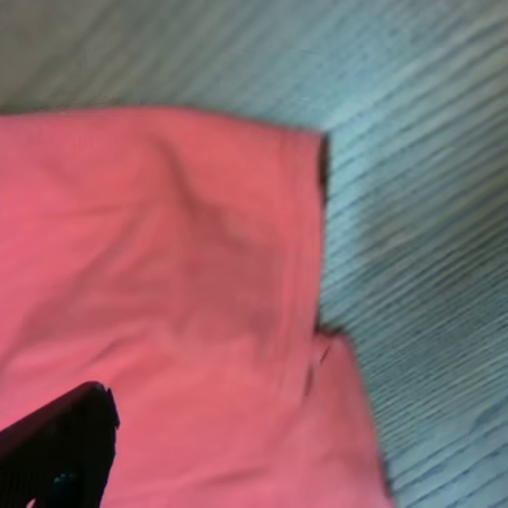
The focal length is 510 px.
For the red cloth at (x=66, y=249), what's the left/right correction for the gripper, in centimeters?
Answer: Left by 14.4 centimeters.
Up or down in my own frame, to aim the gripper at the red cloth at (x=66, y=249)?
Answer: Down.
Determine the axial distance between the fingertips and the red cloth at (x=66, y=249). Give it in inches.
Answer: Approx. 7.2 inches.
